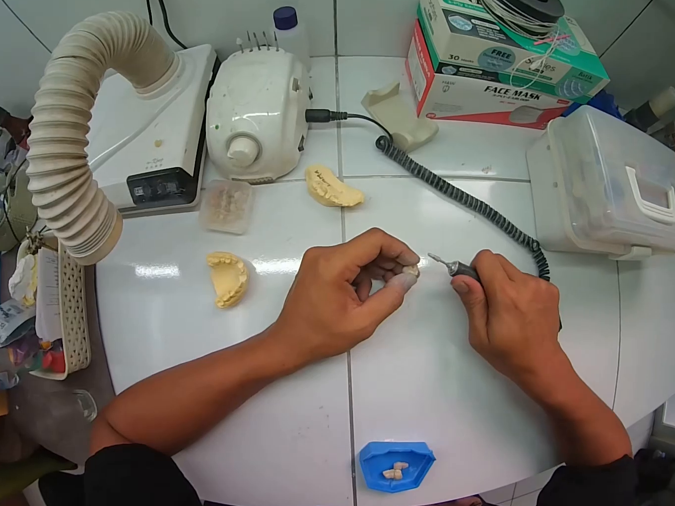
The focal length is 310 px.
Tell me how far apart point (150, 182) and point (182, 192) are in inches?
1.59

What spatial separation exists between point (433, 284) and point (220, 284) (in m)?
0.23

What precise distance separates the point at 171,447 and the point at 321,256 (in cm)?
25.3

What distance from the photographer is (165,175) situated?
0.879 ft

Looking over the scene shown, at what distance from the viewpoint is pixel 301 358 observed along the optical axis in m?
0.25

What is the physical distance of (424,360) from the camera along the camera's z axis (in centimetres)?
29.7

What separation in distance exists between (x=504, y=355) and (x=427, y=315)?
9.5 centimetres

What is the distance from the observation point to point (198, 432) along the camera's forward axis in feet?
0.82

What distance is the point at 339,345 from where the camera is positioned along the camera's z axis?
0.793ft

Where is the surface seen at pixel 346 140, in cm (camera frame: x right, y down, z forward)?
(1.0, -13.0, 33.7)

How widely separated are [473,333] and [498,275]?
59 millimetres

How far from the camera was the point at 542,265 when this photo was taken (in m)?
0.30

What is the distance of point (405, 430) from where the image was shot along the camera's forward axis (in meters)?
0.28

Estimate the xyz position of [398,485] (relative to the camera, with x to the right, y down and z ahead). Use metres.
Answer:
(0.067, 0.266, 0.269)

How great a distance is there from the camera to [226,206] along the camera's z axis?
317 millimetres

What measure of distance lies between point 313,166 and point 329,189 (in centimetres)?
3.3

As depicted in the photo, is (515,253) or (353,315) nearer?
(353,315)

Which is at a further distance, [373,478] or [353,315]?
[373,478]

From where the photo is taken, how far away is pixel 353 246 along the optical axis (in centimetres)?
24.0

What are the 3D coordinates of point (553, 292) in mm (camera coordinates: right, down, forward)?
(209, 38, 240)
